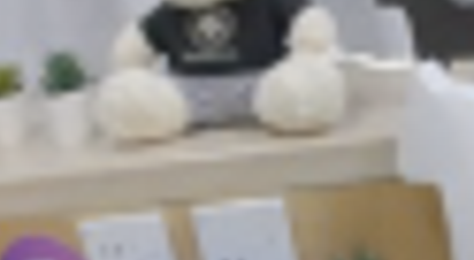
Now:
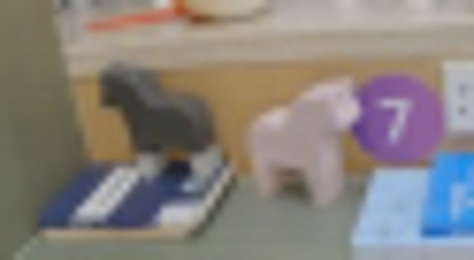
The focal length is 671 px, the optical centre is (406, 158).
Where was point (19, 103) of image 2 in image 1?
out of view
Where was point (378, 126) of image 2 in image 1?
out of view
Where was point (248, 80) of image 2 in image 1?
out of view
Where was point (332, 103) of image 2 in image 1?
out of view
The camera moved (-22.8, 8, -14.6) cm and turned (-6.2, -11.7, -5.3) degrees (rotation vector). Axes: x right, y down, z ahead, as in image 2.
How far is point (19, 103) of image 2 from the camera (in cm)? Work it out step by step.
In image 1: out of view, so can't triangulate
Depth: about 75.0 cm
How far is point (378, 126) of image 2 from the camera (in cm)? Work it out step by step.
In image 1: out of view, so can't triangulate
Depth: about 82.2 cm
